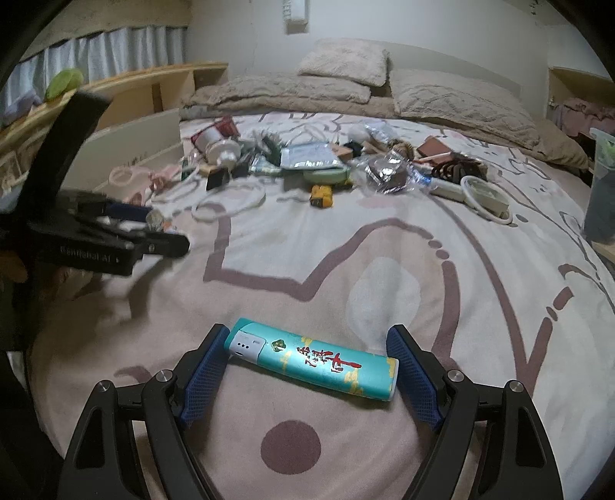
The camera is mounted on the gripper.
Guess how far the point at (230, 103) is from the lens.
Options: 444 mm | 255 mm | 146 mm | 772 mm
772 mm
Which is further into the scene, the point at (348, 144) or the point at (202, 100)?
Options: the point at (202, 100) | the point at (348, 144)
the point at (202, 100)
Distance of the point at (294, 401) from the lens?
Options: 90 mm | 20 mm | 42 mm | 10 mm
90 mm
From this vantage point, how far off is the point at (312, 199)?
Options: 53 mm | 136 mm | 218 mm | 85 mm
218 mm
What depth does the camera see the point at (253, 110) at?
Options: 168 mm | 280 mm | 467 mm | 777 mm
777 mm
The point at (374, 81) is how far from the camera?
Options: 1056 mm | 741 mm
741 mm
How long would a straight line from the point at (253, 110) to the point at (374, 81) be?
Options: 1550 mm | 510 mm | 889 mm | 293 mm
510 mm
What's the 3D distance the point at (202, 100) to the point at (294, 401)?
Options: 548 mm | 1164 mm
1164 mm
